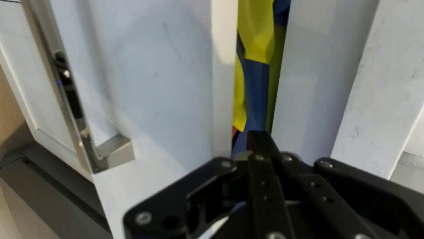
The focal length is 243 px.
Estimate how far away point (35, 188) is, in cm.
59.9
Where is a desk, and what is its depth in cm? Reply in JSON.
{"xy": [371, 82], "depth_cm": 16.0}
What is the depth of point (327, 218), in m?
0.078
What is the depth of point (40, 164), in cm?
67.1
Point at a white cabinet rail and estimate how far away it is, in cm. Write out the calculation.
Location: (311, 82)
Opposite edges: (282, 62), (352, 85)
Size in pixels = sqrt((352 - 282)^2 + (85 - 62)^2) = 74 px
Real size: about 5.3 cm
Distance = focal length * real size / size in pixels = 243 * 5.3 / 74 = 17.4 cm
